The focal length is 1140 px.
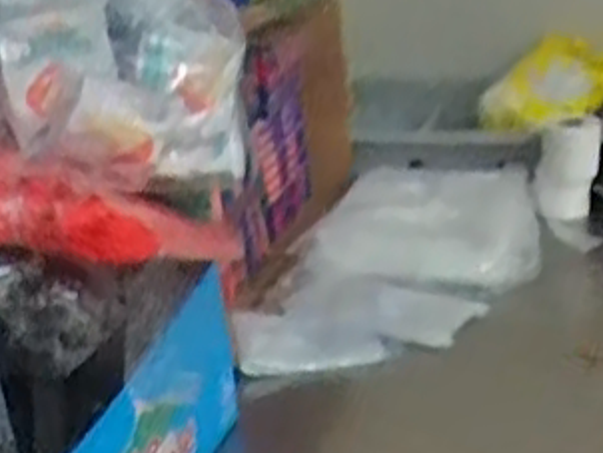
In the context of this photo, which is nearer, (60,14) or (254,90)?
(60,14)

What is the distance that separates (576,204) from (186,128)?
2.954ft

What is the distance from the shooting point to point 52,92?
2.796 feet

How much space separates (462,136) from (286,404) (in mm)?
534

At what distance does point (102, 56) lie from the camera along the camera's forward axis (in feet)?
2.83

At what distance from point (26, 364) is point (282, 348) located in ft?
1.56

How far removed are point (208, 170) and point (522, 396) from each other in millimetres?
498

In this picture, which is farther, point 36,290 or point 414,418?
point 414,418

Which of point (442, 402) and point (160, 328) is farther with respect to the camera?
point (442, 402)

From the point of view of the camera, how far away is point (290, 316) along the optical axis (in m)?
1.26

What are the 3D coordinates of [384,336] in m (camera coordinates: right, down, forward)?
(0.086, 0.114, 1.191)

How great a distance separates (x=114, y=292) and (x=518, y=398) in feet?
1.97

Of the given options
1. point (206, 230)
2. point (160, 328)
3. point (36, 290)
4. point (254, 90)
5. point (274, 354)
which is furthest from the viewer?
point (254, 90)

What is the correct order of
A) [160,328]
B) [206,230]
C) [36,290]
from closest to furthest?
[36,290]
[160,328]
[206,230]

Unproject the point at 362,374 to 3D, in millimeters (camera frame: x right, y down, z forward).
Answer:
(63, 153, 1184)

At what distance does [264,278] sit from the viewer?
1.29m

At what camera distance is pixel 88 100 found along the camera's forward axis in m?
0.84

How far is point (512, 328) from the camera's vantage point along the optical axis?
1216 millimetres

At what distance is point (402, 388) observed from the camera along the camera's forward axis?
1225 mm

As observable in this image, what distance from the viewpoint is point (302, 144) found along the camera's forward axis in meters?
1.34

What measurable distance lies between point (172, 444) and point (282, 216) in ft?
1.70

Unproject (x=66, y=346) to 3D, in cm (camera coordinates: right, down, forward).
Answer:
(-16.5, 8.4, 78.7)

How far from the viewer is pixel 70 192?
72.0cm
